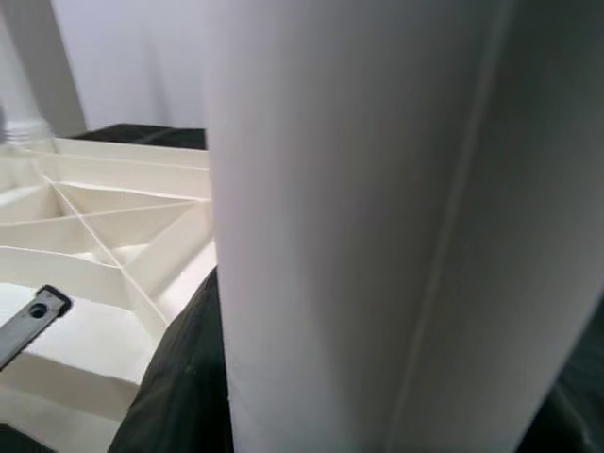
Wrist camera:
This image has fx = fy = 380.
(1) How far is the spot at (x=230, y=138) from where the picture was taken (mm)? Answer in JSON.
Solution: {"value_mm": 49}
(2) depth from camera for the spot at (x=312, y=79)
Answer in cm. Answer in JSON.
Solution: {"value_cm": 3.9}
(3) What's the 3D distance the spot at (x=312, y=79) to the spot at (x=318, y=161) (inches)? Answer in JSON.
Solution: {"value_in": 0.3}
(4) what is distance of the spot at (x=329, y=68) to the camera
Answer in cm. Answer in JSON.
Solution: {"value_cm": 3.8}
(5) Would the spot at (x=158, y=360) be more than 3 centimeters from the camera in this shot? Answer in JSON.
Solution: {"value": true}
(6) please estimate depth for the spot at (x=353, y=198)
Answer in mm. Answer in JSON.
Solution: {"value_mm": 42}
